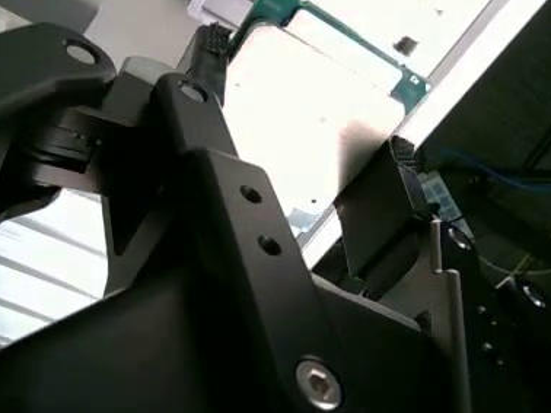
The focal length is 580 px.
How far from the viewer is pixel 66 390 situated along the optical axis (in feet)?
0.198

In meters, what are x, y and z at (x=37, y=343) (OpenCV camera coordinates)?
(-0.027, 0.016, 0.064)

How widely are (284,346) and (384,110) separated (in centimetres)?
9.8

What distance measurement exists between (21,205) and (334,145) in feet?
0.265

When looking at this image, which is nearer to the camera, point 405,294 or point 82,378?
point 82,378

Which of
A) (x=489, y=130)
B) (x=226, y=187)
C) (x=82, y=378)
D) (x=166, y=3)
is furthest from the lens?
(x=489, y=130)

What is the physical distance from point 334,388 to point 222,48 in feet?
0.329

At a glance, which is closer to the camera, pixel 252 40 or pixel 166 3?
pixel 252 40

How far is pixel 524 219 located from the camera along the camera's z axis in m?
1.408

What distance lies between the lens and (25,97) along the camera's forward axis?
3.59 inches

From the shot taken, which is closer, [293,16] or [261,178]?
[261,178]

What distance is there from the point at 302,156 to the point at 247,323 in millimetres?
90

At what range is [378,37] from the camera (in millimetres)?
280

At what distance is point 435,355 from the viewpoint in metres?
0.098

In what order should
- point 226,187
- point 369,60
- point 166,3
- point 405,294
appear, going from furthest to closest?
point 166,3 > point 369,60 > point 405,294 > point 226,187

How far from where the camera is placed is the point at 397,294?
126mm

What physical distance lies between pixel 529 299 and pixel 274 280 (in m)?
0.074

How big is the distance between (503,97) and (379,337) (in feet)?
4.028

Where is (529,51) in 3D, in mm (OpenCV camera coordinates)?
(493, -299, 1156)

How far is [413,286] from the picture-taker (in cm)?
12.2

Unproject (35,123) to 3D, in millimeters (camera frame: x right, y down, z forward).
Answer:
(-43, -15, 102)

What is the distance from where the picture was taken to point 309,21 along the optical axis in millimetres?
144

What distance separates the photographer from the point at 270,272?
0.080 metres
